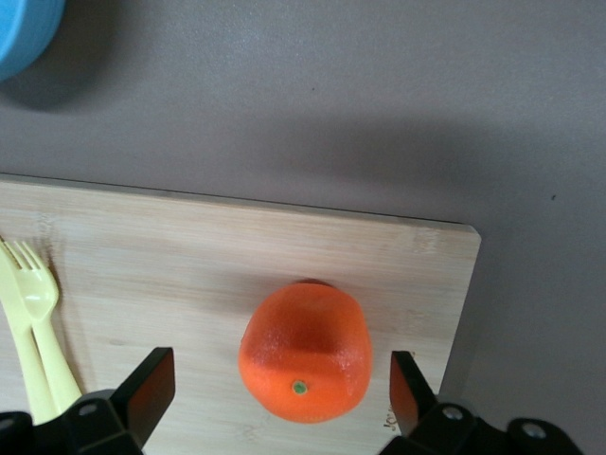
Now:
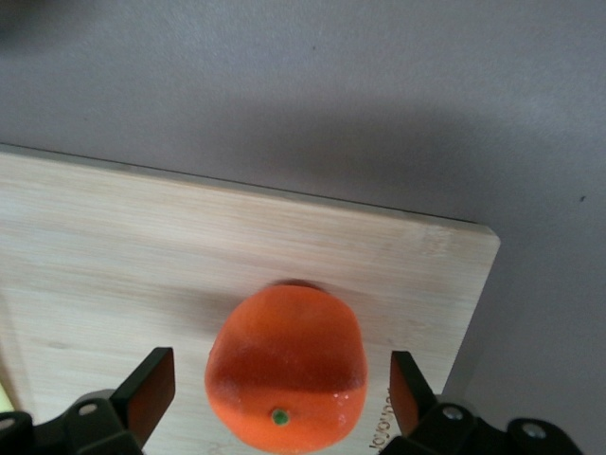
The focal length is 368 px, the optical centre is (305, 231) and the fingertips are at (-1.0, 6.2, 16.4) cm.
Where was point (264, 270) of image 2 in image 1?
[283, 272]
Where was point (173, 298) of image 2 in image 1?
[209, 298]
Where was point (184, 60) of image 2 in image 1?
[210, 106]
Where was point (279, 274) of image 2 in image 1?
[296, 275]
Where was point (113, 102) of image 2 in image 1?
[155, 143]
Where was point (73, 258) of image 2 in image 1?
[128, 269]
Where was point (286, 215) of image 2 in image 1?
[298, 225]
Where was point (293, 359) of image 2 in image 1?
[307, 341]
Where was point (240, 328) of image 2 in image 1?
[265, 319]
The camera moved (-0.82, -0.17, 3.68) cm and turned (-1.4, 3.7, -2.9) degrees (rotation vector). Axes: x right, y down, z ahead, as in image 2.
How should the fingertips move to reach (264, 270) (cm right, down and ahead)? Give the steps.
Same point in image 1: (283, 272)
Lens distortion: small
Corrected for the turn = (283, 272) rotated by (1.4, -3.7, 2.9) degrees = (257, 261)
Shift in y = 261 − 270 = -9 px, too small to triangulate
Estimated depth ≈ 18.6 cm
Right of the camera = (x − centre x) × depth / focal length = (264 − 305) × 18.6 / 368 = -2.1 cm
Down from the camera = (y − centre y) × depth / focal length = (270 − 231) × 18.6 / 368 = 2.0 cm
Offset = (right, down, depth) − fingertips = (-2.1, 2.0, 18.6) − (-1.0, 6.2, 16.4) = (-1.1, -4.2, 2.2) cm
Would closing now pinch that exact spot? no
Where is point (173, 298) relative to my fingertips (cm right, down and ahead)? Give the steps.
Same point in image 1: (209, 298)
Lens distortion: small
Corrected for the turn = (209, 298) rotated by (1.4, -3.7, 2.9) degrees = (180, 284)
Shift in y = 284 − 298 = -14 px
Pixels from centre = 284 − 231 = 53 px
Depth = (focal length × move down − pixels from centre × move ahead) / shift = (368 × (-0.17) − 53 × 3.68) / (-14) = (-62.56 − 195.04) / (-14) = -257.6 / (-14) = 18.4 cm
Right of the camera = (x − centre x) × depth / focal length = (173 − 305) × 18.4 / 368 = -6.6 cm
Down from the camera = (y − centre y) × depth / focal length = (298 − 231) × 18.4 / 368 = 3.4 cm
Offset = (right, down, depth) − fingertips = (-6.6, 3.4, 18.4) − (-1.0, 6.2, 16.4) = (-5.6, -2.8, 2.0) cm
Would closing now pinch that exact spot? no
